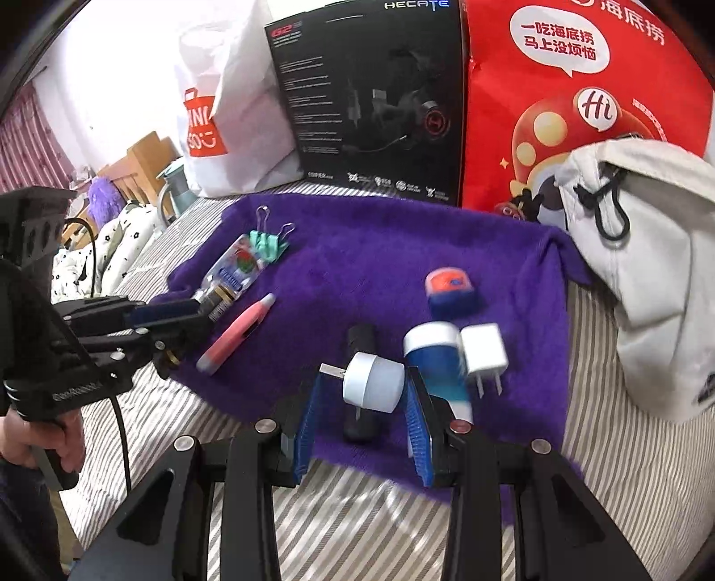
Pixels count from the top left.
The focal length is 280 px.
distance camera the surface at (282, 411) ~90 millimeters
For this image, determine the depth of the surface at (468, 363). ~150 millimeters
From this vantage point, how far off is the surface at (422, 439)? ~78 millimeters
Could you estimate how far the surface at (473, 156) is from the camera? ~209 millimeters
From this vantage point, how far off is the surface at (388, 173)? ~279 millimeters
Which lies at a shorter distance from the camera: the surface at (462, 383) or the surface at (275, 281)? the surface at (462, 383)
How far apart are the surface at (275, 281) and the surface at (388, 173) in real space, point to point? ~169 millimeters
